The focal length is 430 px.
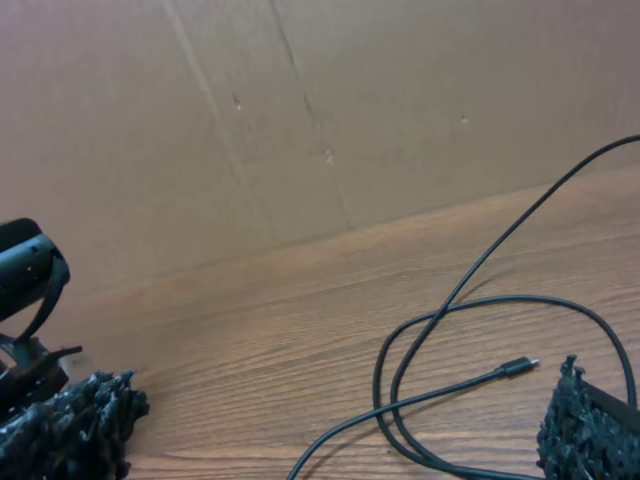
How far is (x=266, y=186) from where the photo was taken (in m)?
0.67

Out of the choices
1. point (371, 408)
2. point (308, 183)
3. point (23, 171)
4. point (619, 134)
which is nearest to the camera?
point (371, 408)

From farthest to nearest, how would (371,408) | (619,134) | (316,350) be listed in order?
(619,134), (316,350), (371,408)

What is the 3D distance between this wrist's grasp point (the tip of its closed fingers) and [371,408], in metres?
0.27

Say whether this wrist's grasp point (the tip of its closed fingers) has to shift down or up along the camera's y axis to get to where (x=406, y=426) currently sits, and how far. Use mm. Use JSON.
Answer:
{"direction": "down", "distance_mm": 101}

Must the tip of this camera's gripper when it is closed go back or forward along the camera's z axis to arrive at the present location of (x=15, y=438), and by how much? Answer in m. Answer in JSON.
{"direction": "back", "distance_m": 0.027}

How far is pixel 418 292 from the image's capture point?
45.1 cm

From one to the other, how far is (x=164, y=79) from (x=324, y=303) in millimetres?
403

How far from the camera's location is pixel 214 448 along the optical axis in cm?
36.5

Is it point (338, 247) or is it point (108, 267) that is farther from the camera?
point (108, 267)

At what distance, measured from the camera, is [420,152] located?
0.59m

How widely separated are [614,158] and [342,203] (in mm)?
364

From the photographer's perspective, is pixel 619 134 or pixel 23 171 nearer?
pixel 619 134

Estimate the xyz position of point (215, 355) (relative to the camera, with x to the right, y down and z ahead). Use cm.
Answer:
(-11.7, 12.9, 49.2)

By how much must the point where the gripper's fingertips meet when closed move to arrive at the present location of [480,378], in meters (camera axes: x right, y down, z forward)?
(0.116, 0.069, 0.224)

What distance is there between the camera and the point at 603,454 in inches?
2.95

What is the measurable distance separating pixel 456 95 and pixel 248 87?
0.28 metres

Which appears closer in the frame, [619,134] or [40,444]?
[40,444]

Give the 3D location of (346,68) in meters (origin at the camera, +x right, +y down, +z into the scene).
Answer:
(0.034, -0.224, 0.563)

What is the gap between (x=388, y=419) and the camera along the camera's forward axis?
32.3 cm

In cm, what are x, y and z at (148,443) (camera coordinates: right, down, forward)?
(-15.6, 18.5, 40.2)

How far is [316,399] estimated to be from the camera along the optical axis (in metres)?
0.37

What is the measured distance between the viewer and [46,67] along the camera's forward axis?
0.67m

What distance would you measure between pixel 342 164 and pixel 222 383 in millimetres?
337

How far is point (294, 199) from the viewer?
66.6 cm

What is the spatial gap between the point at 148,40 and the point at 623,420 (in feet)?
2.26

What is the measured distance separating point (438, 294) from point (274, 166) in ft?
1.08
